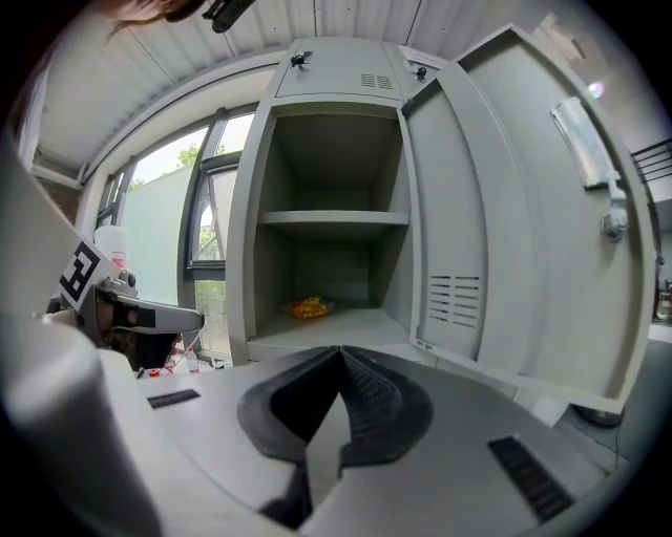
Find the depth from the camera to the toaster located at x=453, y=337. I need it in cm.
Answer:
Not in frame
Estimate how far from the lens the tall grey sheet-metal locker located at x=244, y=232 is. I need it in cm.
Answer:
~20.2 cm
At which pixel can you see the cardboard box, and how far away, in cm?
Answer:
Not found
